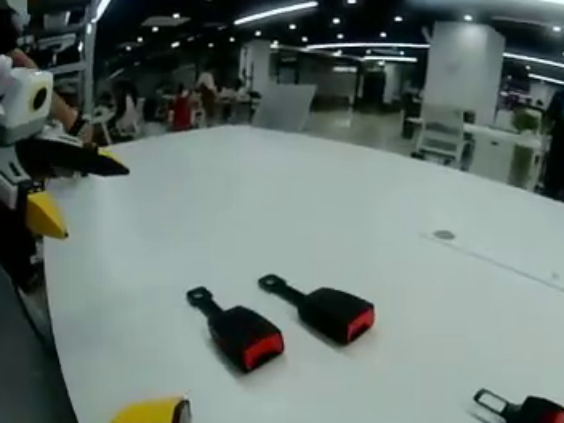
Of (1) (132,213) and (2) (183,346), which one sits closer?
(2) (183,346)

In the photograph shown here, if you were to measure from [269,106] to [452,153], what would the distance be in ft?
5.91

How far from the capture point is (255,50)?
6.06 meters

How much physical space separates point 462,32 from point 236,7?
3891 millimetres

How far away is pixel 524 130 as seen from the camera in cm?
262.5

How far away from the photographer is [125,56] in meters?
5.75

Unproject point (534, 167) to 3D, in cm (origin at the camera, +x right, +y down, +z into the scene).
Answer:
(210.6, -46.0, 230.5)

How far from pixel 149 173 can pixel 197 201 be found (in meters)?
0.46

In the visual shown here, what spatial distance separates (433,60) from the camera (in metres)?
4.50

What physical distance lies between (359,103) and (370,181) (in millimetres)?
5277

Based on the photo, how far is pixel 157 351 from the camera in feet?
1.07

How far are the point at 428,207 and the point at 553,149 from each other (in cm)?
231.0

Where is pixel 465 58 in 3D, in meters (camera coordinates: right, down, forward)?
(2.545, -2.419, 4.183)

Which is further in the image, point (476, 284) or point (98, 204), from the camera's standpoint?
point (98, 204)

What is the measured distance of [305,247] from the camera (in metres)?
0.55

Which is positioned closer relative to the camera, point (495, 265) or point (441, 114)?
point (495, 265)

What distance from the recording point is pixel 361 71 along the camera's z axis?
5642mm

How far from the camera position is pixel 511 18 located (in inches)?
142.57

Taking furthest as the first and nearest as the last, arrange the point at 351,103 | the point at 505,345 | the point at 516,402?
the point at 351,103 > the point at 505,345 > the point at 516,402

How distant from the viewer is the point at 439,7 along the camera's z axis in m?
4.15

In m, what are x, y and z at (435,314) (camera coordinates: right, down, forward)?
(0.179, 0.122, 0.359)

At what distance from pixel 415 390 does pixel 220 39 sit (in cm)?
717.5

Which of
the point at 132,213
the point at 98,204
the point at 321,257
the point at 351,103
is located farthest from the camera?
the point at 351,103
